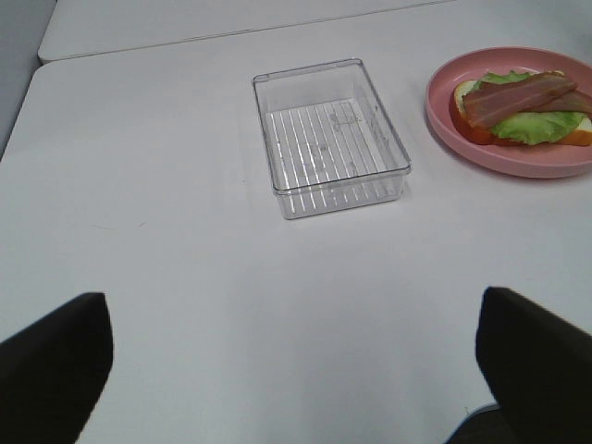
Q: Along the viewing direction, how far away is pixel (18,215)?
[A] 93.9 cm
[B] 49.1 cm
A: B
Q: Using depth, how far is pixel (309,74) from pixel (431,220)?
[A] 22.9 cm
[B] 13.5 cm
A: A
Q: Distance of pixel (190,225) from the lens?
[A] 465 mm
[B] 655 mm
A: A
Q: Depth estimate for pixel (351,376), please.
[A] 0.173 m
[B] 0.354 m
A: B
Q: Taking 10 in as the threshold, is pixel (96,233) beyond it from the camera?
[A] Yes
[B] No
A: A
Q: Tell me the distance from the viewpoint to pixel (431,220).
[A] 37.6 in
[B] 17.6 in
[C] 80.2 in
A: B
